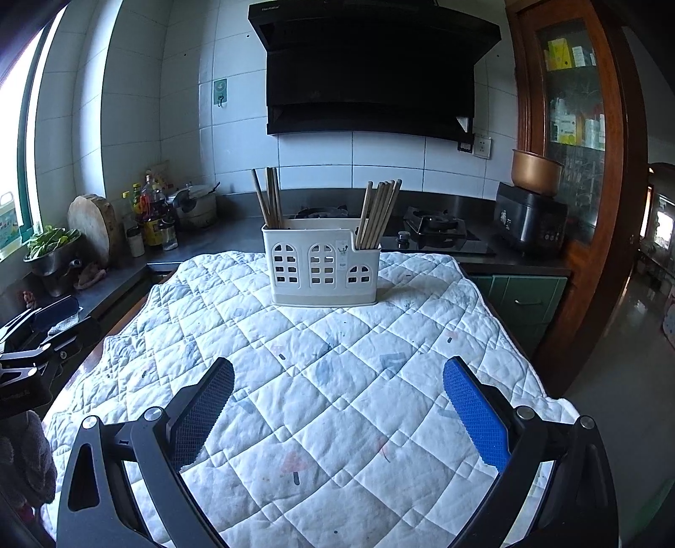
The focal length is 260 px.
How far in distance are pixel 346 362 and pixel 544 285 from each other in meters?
0.840

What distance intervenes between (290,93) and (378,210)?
2.886 feet

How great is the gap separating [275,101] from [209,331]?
3.148ft

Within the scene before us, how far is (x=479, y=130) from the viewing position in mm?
942

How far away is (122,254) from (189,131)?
2.244 ft

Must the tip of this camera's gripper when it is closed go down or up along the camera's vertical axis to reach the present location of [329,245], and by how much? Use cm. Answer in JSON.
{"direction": "up", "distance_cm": 10.2}

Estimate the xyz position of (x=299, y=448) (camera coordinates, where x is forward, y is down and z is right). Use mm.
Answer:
(232, 169, -38)

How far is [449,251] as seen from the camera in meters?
0.764

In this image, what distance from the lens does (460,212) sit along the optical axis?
1.125m

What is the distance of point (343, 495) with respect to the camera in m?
0.187

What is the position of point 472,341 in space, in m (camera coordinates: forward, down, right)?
(0.370, 0.087, 0.219)

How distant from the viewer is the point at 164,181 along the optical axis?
40.97 inches

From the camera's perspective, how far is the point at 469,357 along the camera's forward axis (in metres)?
0.344

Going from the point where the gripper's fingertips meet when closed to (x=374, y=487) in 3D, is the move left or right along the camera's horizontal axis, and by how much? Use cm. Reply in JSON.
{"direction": "right", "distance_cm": 3.6}

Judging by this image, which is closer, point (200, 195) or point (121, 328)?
point (121, 328)

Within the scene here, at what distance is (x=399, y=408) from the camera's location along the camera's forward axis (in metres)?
0.278

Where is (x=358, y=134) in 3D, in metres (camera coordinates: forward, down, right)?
(1.003, -0.674, 0.097)

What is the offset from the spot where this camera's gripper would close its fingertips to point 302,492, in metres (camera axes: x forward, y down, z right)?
(0.059, 0.157, -0.033)

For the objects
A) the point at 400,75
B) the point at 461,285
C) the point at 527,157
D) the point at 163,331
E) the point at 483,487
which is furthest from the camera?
the point at 400,75

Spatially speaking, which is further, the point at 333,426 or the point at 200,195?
the point at 200,195

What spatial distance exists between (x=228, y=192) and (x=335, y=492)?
4.174ft

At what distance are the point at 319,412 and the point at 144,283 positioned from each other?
79.2cm

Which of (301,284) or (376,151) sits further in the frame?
(376,151)

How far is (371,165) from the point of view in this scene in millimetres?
1072

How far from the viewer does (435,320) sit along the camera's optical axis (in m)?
0.429

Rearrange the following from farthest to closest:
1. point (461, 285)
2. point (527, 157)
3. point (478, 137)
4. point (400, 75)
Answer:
1. point (478, 137)
2. point (400, 75)
3. point (527, 157)
4. point (461, 285)

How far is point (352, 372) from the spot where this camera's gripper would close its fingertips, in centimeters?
21.9
